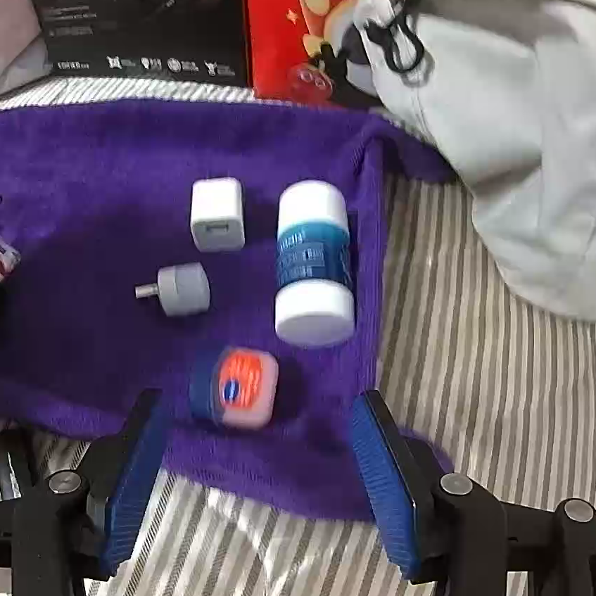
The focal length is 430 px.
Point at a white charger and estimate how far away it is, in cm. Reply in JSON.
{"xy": [217, 214], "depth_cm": 21.8}
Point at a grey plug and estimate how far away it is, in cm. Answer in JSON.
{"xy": [181, 290], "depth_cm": 20.0}
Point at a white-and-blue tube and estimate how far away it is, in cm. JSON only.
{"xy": [312, 260], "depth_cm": 18.9}
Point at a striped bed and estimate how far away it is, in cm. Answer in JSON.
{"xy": [533, 409], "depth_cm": 18.3}
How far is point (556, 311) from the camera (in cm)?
20.0
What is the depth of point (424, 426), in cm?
18.5
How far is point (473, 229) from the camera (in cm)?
24.3
